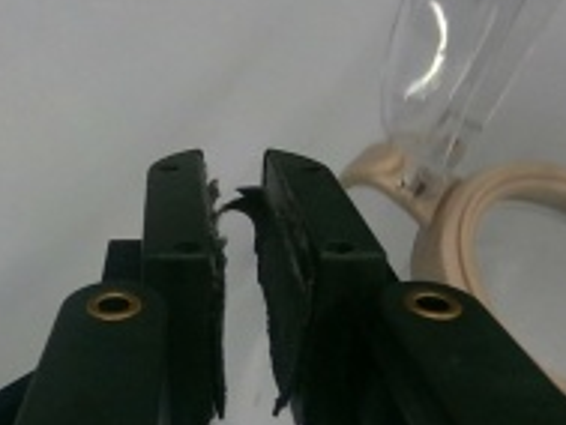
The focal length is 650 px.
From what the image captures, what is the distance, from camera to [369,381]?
84 millimetres

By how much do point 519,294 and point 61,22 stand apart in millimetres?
245

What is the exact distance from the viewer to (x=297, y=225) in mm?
95

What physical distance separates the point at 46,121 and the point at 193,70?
0.08 m

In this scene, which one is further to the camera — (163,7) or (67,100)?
(163,7)

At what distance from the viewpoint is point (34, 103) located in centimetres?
27.2

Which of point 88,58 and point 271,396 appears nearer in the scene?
point 271,396

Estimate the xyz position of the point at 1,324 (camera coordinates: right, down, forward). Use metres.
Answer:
(-0.098, 0.039, 0.214)

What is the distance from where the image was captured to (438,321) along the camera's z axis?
0.249 ft

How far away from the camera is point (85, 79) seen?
28.9cm

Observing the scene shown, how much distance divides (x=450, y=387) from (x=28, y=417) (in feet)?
0.13

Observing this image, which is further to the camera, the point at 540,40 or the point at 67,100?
the point at 540,40

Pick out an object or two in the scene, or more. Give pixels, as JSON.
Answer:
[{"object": "lid", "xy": [477, 22]}]

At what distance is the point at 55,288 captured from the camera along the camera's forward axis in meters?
0.23

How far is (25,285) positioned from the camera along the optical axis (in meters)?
0.23

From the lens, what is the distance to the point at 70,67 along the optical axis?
0.29 metres

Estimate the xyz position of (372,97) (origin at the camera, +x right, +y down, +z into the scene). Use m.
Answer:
(0.044, -0.059, 0.343)

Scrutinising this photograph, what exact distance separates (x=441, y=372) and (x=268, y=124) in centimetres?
24.9
